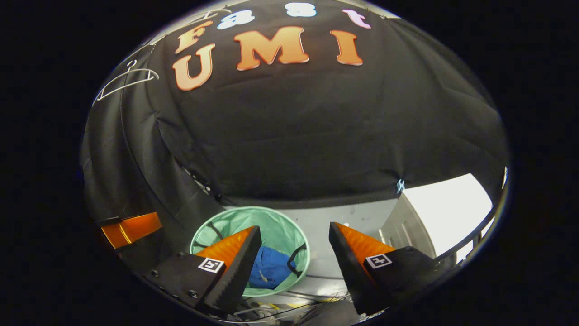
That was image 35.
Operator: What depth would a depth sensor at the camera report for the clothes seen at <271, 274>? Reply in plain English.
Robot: Judging by eye, the clothes seen at <271, 274> are 449mm from the camera.
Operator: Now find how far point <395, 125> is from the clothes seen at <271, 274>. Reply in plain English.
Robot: Measured point to point, the clothes seen at <271, 274> and point <395, 125> are 1179mm apart.
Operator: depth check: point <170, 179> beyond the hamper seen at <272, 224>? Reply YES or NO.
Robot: YES
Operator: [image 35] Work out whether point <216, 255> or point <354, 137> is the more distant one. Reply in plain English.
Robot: Comparing point <354, 137> and point <216, 255>, the more distant object is point <354, 137>.
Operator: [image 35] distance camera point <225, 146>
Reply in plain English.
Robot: From the lens, point <225, 146> is about 824mm away.
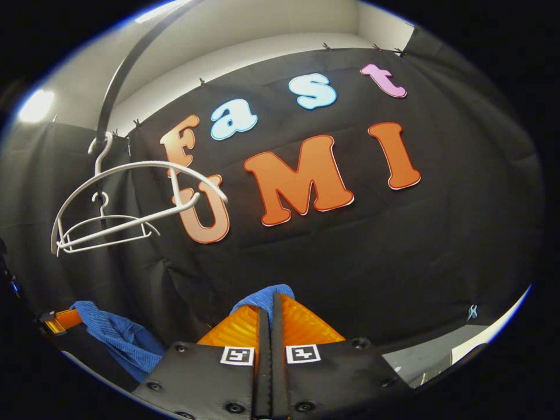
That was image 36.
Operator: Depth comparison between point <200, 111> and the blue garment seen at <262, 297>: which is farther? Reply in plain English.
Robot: Between the blue garment seen at <262, 297> and point <200, 111>, the one that lies farther from the camera is point <200, 111>.
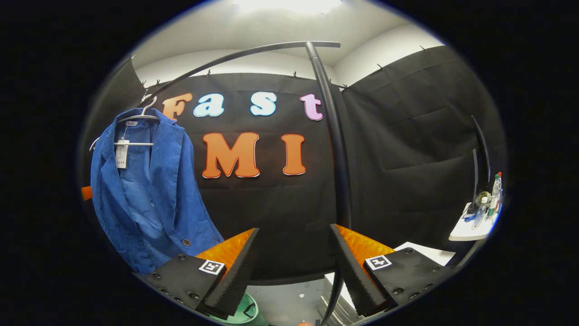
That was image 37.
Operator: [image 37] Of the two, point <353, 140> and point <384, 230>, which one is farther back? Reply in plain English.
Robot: Of the pair point <353, 140> and point <384, 230>, the one farther out is point <353, 140>.
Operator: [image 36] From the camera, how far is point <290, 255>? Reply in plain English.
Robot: From where the picture was taken, point <290, 255> is about 723mm away.
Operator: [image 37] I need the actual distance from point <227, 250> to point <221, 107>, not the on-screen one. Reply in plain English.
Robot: The distance from point <227, 250> to point <221, 107> is 1069mm.
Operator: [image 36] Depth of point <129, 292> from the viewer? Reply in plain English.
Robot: From the lens, point <129, 292> is about 630mm away.
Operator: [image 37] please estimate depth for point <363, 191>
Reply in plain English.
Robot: Point <363, 191> sits 1053mm from the camera.
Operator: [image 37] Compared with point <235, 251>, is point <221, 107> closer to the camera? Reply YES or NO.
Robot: NO
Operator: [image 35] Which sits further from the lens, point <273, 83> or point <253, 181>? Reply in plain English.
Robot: Of point <253, 181> and point <273, 83>, the more remote from the camera is point <253, 181>.
